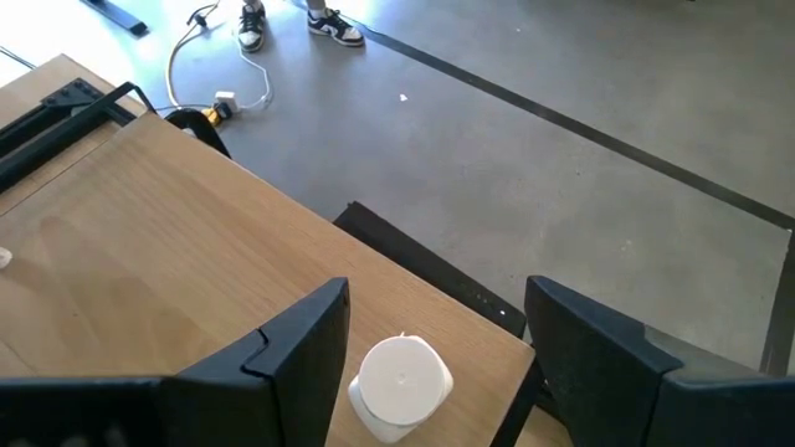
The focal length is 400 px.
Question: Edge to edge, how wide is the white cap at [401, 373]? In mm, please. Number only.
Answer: 38

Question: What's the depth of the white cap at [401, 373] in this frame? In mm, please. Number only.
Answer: 183

